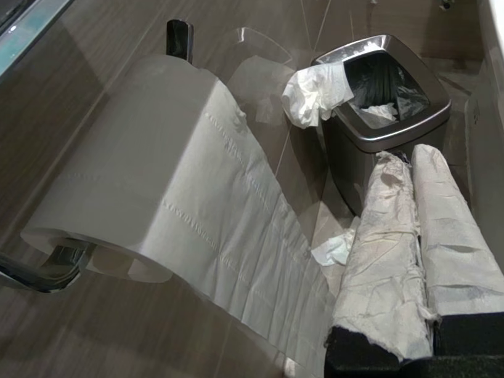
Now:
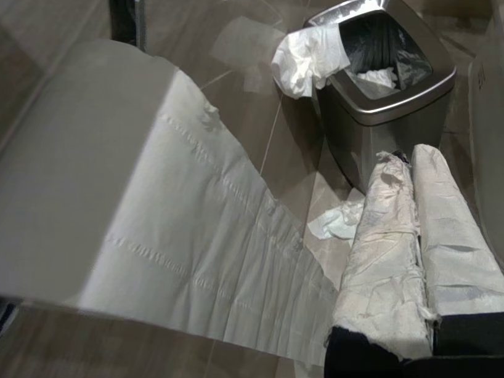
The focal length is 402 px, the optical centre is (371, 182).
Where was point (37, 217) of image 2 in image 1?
[112, 181]
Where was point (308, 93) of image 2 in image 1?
[315, 123]
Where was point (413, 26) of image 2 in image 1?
[412, 64]
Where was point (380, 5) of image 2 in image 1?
[381, 46]
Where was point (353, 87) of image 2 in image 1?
[357, 117]
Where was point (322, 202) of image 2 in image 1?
[326, 230]
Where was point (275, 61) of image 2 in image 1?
[286, 93]
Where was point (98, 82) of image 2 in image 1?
[157, 86]
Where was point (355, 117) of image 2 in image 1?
[358, 145]
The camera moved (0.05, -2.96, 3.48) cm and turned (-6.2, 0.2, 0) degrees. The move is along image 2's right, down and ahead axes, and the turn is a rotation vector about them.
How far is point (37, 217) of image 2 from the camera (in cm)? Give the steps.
Same point in image 1: (112, 181)
Lens distortion: small
Corrected for the turn = (112, 181) rotated by (6.2, -0.2, 0) degrees = (108, 137)
Disparity in y = 137 - 217 = -80 px
Pixels from centre = 137 - 182 = -45 px
Depth = (focal length * move down - pixels from centre * move ahead) / disparity = (402 * (-2.96) - (-45) * 3.48) / (-80) = (-1189.92 - (-156.6)) / (-80) = -1033.32 / (-80) = 12.9 cm
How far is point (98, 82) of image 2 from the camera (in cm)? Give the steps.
Same point in image 1: (157, 86)
Lens distortion: small
Corrected for the turn = (157, 86) rotated by (6.2, -0.2, 0) degrees = (148, 38)
Disparity in x = 148 - 98 = 50 px
Pixels from centre = 148 - 371 = -223 px
Depth = (focal length * move right - pixels from centre * move ahead) / disparity = (402 * 0.05 - (-223) * 3.48) / 50 = (20.1 - (-776.04)) / 50 = 796.14 / 50 = 15.9 cm
